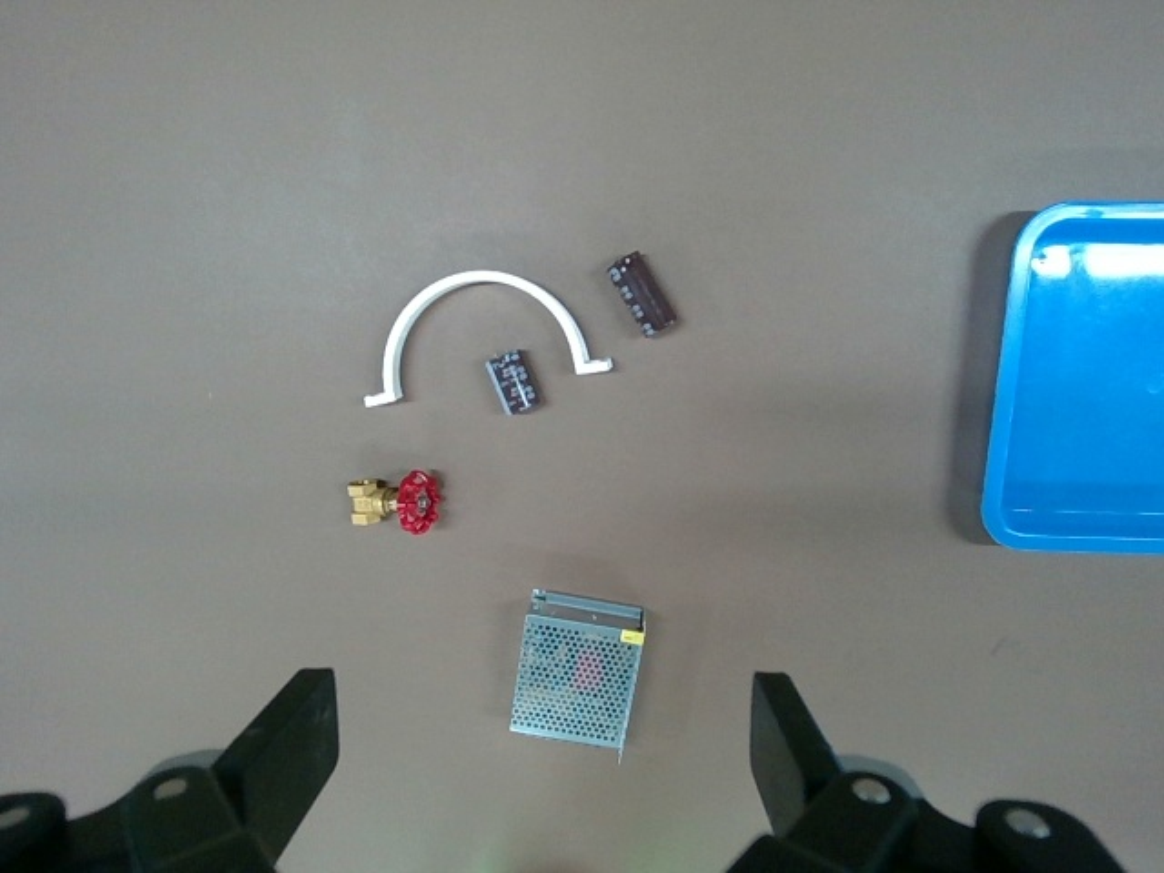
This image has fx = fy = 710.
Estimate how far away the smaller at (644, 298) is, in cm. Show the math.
True size ~ 6.3 cm
Edges: (621, 258), (664, 330)
Apparent size = sqrt((664 - 621)**2 + (330 - 258)**2) = 84 px
Depth = focal length * true size / apparent size = 710 * 6.3 / 84 = 53.2 cm
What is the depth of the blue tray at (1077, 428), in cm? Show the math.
True size ~ 26.2 cm
Edges: (1073, 204), (1073, 550)
Apparent size = 550 - 204 = 346 px
Depth = focal length * true size / apparent size = 710 * 26.2 / 346 = 53.8 cm
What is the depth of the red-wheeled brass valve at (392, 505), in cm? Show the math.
True size ~ 7.2 cm
Edges: (354, 510), (440, 499)
Apparent size = sqrt((440 - 354)**2 + (510 - 499)**2) = 87 px
Depth = focal length * true size / apparent size = 710 * 7.2 / 87 = 58.8 cm
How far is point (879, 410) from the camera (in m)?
0.568
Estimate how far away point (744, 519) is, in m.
0.590
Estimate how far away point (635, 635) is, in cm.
57.3
